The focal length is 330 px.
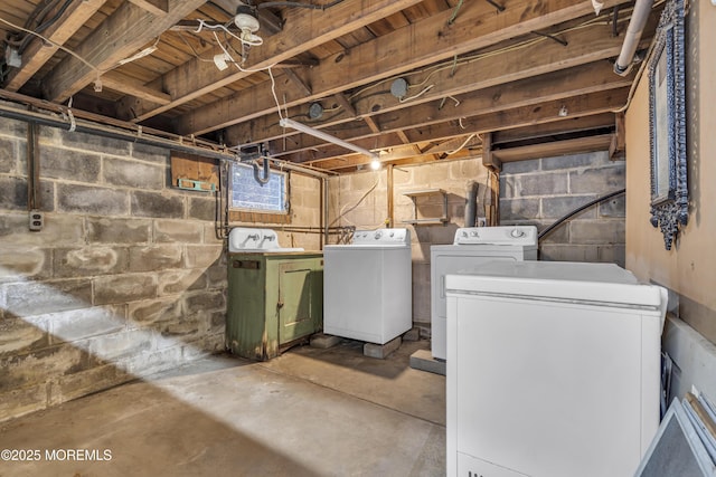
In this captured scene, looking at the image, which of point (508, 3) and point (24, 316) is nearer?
point (508, 3)

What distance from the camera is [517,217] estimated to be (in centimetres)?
303

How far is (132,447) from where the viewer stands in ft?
5.67

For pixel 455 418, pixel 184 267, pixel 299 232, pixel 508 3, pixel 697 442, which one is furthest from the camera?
pixel 299 232

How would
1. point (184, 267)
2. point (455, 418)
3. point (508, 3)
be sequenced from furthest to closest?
1. point (184, 267)
2. point (508, 3)
3. point (455, 418)

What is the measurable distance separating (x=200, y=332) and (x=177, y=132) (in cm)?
178

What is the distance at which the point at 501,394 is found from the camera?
1.01 metres

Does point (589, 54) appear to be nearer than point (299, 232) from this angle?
Yes

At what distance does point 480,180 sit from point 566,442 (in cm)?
270

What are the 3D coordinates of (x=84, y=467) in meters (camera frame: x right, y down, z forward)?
(-1.32, 1.11, 1.59)

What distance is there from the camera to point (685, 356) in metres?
0.90

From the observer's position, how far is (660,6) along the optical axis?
138 centimetres

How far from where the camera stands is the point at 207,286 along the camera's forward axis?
3033 millimetres

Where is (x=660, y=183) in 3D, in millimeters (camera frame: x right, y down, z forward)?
(1093, -198, 1188)

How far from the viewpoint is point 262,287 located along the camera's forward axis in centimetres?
290

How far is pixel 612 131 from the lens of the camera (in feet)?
8.59

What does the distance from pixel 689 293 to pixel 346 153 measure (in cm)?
285

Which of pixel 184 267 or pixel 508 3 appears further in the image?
pixel 184 267

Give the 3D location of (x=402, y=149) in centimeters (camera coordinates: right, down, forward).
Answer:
(47, -95, 351)

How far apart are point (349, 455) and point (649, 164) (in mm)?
1976

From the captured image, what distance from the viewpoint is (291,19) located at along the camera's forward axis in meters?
1.50

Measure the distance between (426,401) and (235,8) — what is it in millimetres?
2407

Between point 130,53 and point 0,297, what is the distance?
1.68 metres
